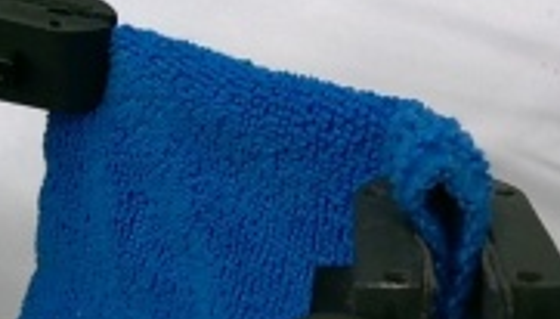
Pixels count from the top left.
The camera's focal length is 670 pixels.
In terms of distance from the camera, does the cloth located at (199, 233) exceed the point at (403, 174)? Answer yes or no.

Yes

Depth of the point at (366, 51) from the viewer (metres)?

0.301 metres

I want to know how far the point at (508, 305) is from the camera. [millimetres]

72 millimetres

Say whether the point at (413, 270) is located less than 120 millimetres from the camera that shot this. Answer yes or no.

Yes

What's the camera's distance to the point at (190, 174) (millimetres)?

156 millimetres

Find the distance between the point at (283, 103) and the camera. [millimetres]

128 millimetres

